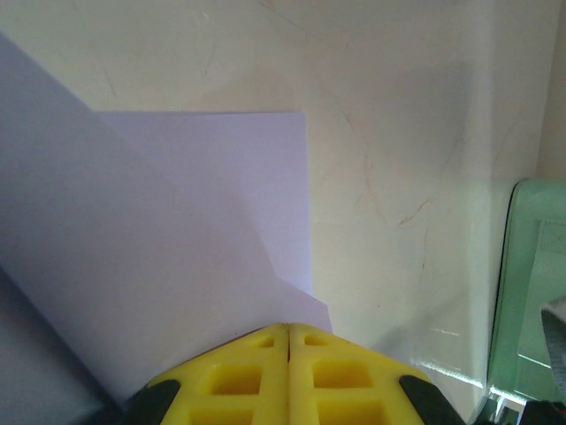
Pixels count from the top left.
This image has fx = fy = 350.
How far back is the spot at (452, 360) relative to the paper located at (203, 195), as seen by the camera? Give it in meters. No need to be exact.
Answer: The spot at (452, 360) sits 0.19 m further back.
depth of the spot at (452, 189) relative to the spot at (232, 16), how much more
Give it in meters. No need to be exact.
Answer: It's 0.13 m farther away.
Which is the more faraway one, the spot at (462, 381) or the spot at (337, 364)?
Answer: The spot at (462, 381), I'd say.
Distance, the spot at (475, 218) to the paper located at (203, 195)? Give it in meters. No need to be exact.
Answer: About 0.25 m, straight-line.
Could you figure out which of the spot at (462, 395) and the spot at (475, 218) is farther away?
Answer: The spot at (462, 395).
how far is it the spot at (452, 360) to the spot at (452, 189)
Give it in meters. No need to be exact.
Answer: Approximately 0.14 m.
